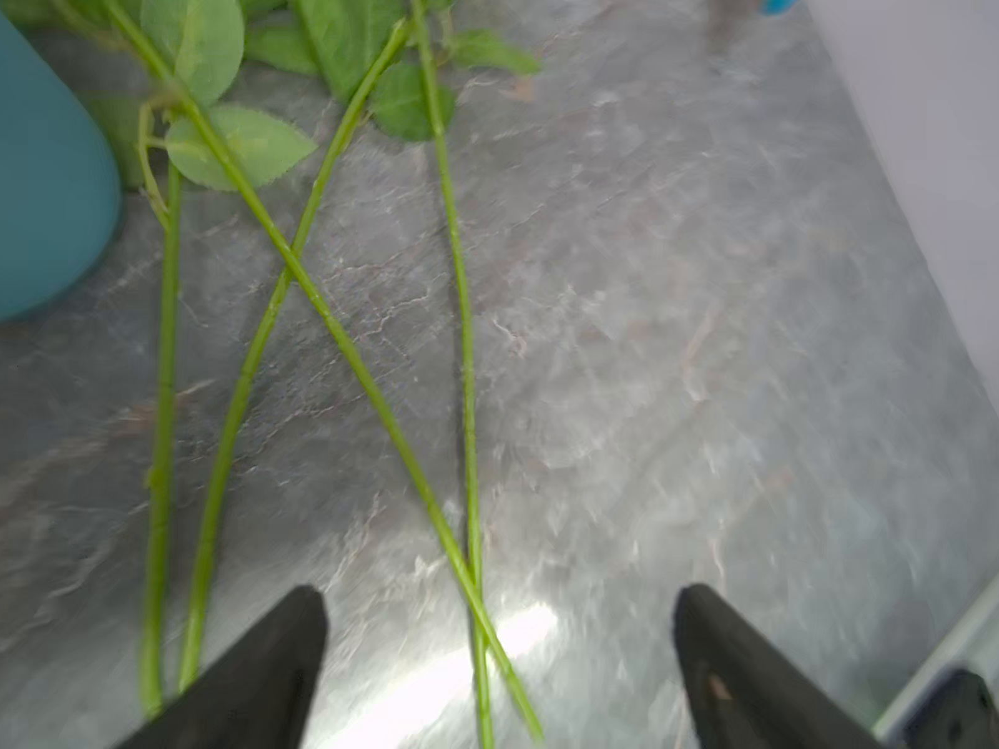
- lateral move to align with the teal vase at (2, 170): 13.7cm to the left
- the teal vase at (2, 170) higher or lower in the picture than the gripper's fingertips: higher
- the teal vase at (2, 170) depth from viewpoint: 11.7cm
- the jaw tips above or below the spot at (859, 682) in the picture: above
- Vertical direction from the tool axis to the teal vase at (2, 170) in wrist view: up
